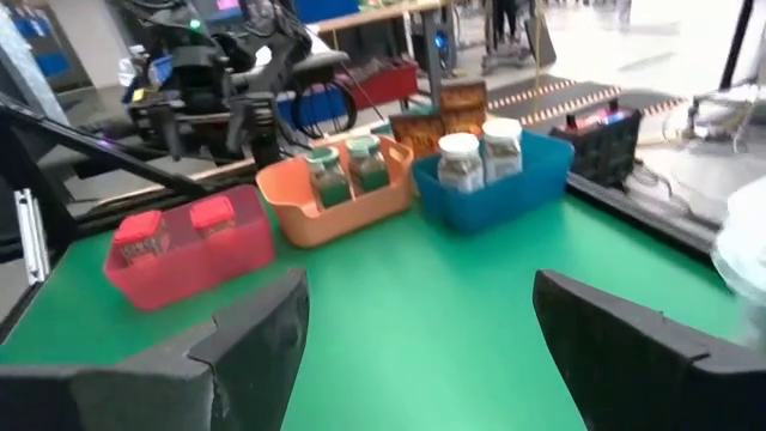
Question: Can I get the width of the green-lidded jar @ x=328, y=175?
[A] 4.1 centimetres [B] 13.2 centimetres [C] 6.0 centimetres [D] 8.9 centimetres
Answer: A

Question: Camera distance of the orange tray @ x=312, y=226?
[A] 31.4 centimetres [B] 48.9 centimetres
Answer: B

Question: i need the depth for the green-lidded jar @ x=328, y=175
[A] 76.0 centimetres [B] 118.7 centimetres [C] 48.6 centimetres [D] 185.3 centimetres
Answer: C

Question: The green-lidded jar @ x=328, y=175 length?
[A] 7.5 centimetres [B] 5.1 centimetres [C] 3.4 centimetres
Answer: A

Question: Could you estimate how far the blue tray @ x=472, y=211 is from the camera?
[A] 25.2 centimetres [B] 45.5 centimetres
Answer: B

